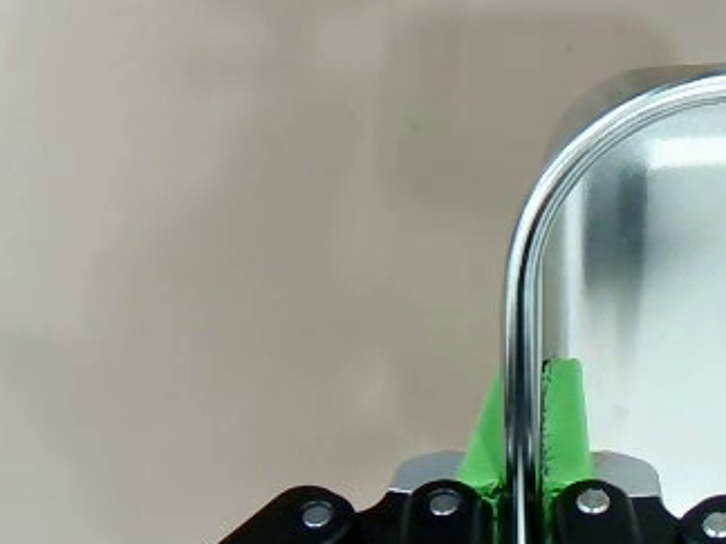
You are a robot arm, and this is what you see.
Estimate how far from the lens the spot at column 563, row 10 is. Answer in mm.
328 mm.

Estimate how far from the lens the spot at column 234, row 426 is. Answer in mm.
398 mm.

Estimate how far from the lens the spot at column 287, row 61 is. Answer in mm.
350 mm.

Estimate how far from the lens the spot at column 375, row 137 is. Answer in mm.
353 mm.

